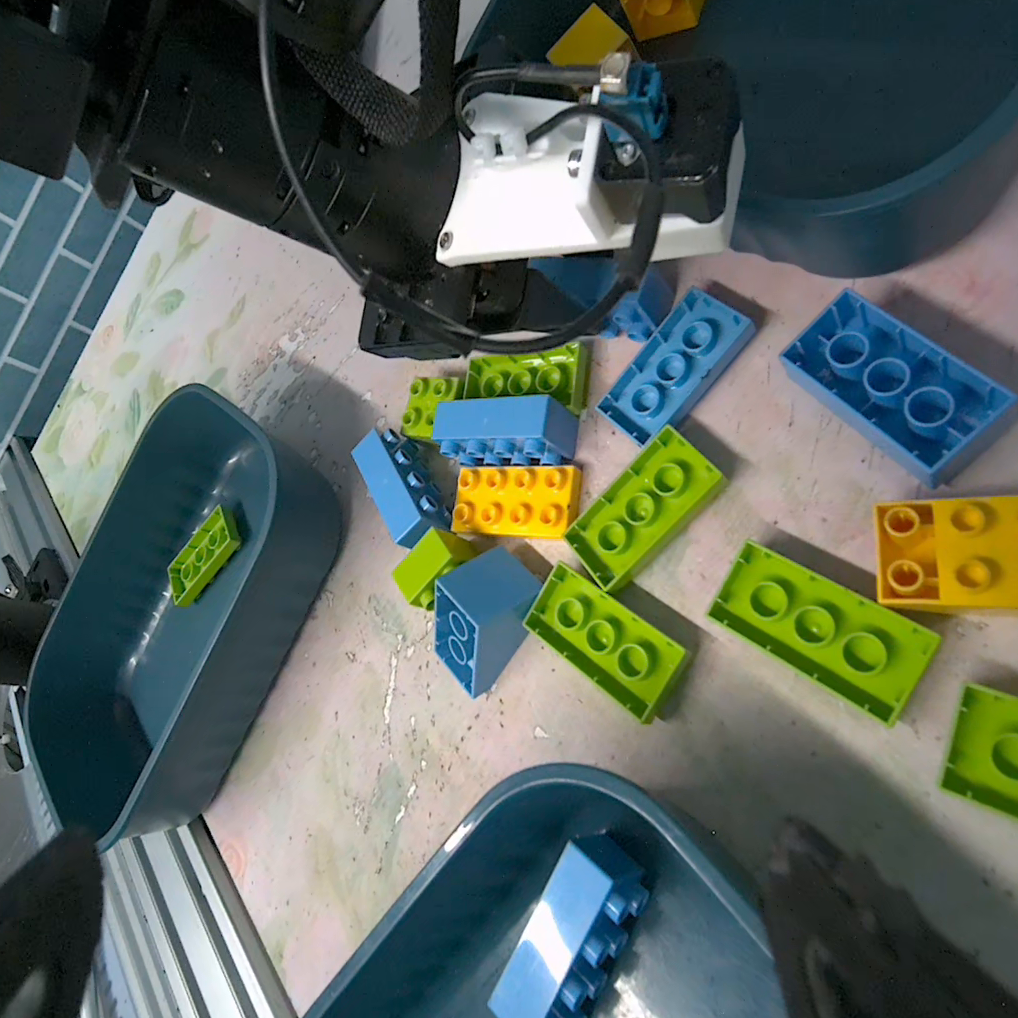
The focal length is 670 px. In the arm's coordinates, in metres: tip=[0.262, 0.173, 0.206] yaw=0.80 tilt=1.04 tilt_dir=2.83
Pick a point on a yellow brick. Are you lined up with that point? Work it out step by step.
Yellow brick: at (513, 501)
Spot straight below the gripper: (688, 824)
Offset right in the picture ~ -0.077 m
Offset up in the picture ~ 0.128 m
Picture right, in the arm's axes = (cos(yaw), sin(yaw)) = (cos(0.80), sin(0.80)) = (0.697, 0.717)
Picture up, in the arm's axes = (-sin(yaw), cos(yaw)) = (-0.717, 0.697)
Move = offset right * picture right + offset up * picture up = -0.077 * (0.697, 0.717) + 0.128 * (-0.717, 0.697) = (-0.145, 0.034) m
Target = tip + move = (0.262, 0.173) + (-0.145, 0.034) = (0.117, 0.207) m
Length of the move = sqrt((-0.145)**2 + 0.034**2) = 0.149 m
Lined up (within 0.02 m)? 0.149 >= 0.02, so no
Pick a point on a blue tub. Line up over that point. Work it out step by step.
Blue tub: at (153, 676)
Spot straight below the gripper: (688, 824)
Offset right in the picture ~ -0.379 m
Offset up in the picture ~ 0.080 m
Picture right, in the arm's axes = (cos(yaw), sin(yaw)) = (cos(0.80), sin(0.80)) = (0.697, 0.717)
Picture up, in the arm's axes = (-sin(yaw), cos(yaw)) = (-0.717, 0.697)
Move = offset right * picture right + offset up * picture up = -0.379 * (0.697, 0.717) + 0.080 * (-0.717, 0.697) = (-0.322, -0.216) m
Target = tip + move = (0.262, 0.173) + (-0.322, -0.216) = (-0.060, -0.043) m
Length of the move = sqrt((-0.322)**2 + (-0.216)**2) = 0.388 m
Lined up before the move (within 0.02 m)? 0.388 >= 0.02, so no
